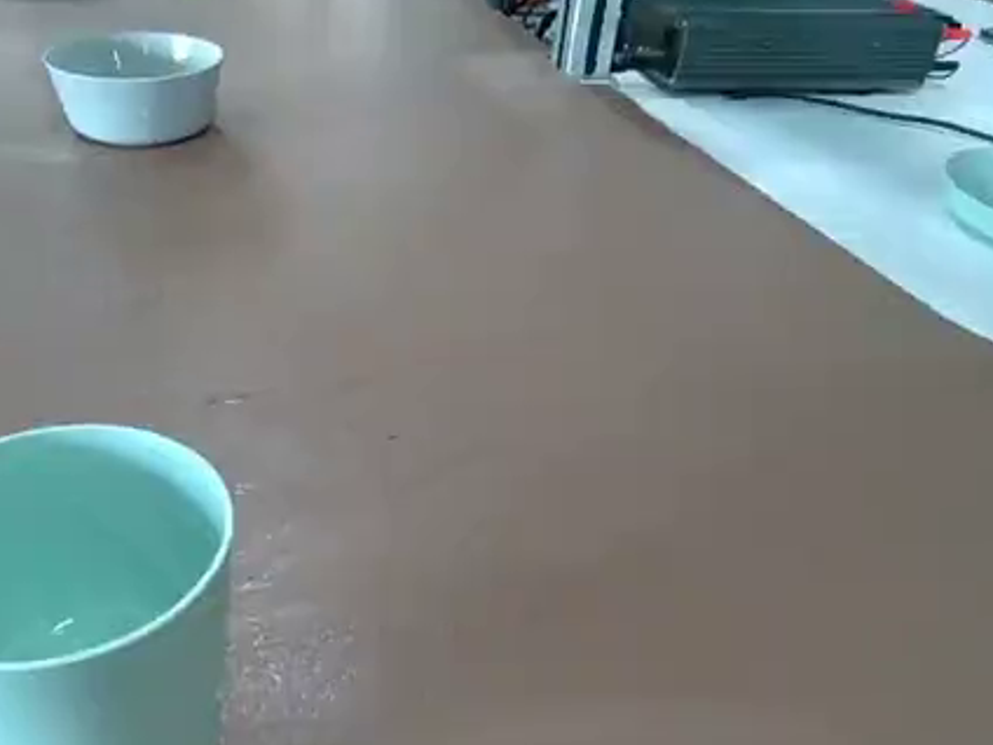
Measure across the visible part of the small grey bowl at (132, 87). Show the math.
Actual size ≈ 10.4 cm
Edges: (55, 87), (216, 87)
Apparent size = 216 − 55 = 161 px
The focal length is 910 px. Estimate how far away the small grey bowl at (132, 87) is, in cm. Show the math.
Distance = focal length × actual size / apparent size = 910 × 10.4 / 161 = 58.8 cm
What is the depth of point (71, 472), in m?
0.23
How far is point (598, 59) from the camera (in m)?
0.75
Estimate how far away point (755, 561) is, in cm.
31.5
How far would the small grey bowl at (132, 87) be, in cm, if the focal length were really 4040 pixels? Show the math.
Distance = focal length × actual size / apparent size = 4040 × 10.4 / 161 = 261.0 cm
